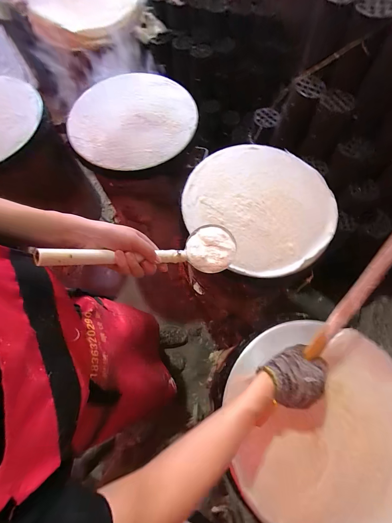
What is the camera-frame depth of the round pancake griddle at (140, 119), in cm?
74.4
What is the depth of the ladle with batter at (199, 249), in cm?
39.6
